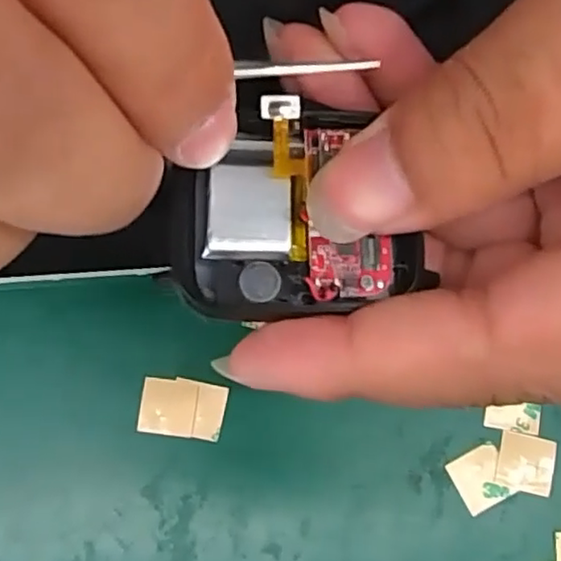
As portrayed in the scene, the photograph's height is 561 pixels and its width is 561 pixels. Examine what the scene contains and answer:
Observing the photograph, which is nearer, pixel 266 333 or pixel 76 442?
pixel 266 333

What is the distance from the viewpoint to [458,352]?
0.302ft

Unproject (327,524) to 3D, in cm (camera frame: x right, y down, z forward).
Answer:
(1.3, 6.6, 16.9)

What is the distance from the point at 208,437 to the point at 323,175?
93 millimetres

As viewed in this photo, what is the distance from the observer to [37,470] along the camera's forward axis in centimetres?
17.5

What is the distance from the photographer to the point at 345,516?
169 mm

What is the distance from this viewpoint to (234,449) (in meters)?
0.175

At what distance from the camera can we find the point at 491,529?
6.63 inches

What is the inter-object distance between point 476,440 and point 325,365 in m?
0.093

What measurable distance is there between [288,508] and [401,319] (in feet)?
0.306

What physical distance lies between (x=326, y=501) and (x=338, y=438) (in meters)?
0.017

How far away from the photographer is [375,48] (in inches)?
4.65

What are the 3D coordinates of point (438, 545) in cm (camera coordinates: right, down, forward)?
(4.2, 7.1, 16.7)

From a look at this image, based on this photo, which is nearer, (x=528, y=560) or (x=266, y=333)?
(x=266, y=333)

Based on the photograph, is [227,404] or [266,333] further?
[227,404]

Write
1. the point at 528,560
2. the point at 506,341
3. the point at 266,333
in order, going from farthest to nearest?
the point at 528,560 > the point at 266,333 > the point at 506,341

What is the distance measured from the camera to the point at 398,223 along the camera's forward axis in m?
0.107

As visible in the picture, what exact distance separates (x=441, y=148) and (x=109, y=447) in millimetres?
125

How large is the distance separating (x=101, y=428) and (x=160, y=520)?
30 mm

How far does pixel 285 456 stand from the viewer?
0.174 meters

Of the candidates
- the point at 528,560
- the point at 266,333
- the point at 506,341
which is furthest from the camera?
the point at 528,560

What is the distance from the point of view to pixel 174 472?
0.174 m

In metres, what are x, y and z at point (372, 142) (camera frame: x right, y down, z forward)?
(0.015, -0.022, 0.107)
